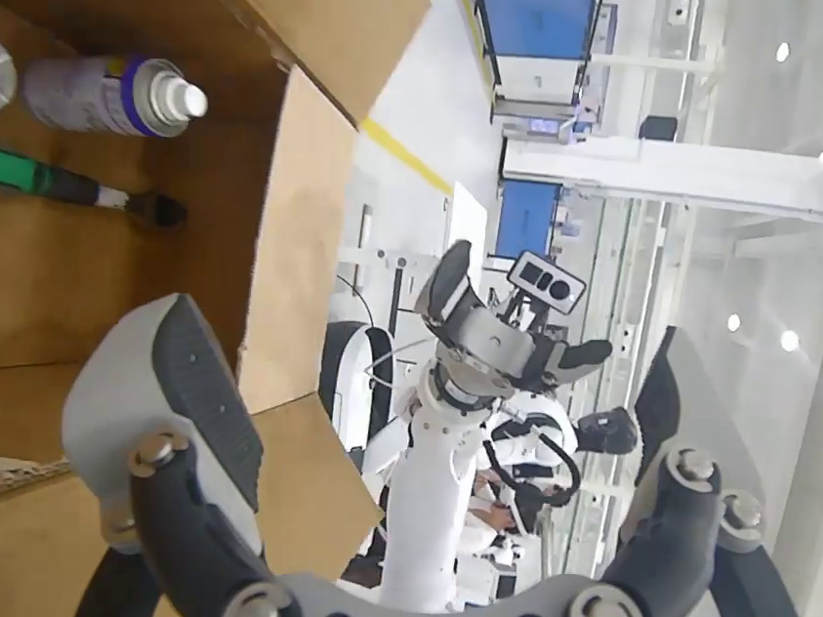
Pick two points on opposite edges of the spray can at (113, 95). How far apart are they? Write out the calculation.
Physical size ≈ 4.1 cm
Opposite edges: (111, 133), (116, 59)
Size in the image = sqrt((116 - 111)^2 + (133 - 59)^2) = 74 px
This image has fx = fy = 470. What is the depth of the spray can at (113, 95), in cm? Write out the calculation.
Distance = focal length * physical size / size in the image = 470 * 4.1 / 74 = 26.0 cm
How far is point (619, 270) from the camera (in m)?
6.82
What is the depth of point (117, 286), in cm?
37.2
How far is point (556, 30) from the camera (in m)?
4.12
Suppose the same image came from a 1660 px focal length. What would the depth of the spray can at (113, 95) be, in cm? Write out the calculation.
Distance = focal length * physical size / size in the image = 1660 * 4.1 / 74 = 92.0 cm
